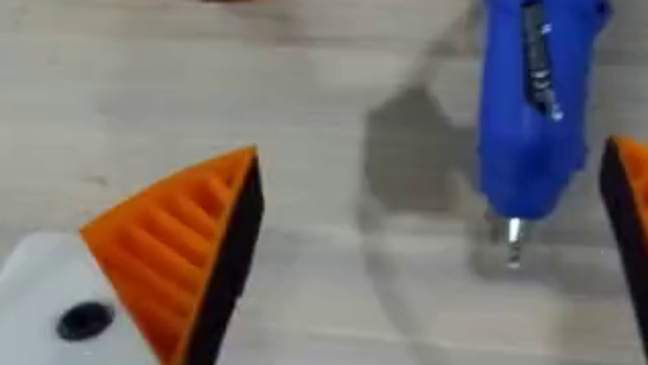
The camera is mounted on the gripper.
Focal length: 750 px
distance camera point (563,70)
0.300 meters

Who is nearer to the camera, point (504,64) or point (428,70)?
point (504,64)

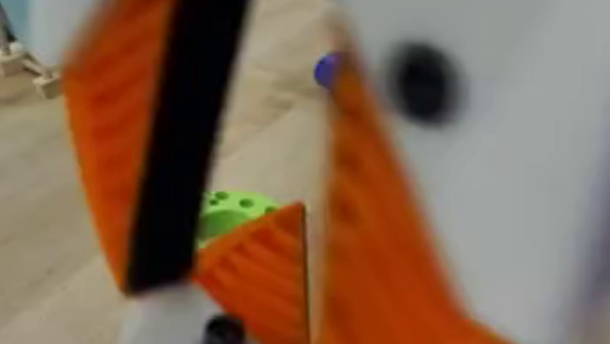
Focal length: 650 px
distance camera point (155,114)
0.145 meters

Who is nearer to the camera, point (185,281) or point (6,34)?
point (185,281)

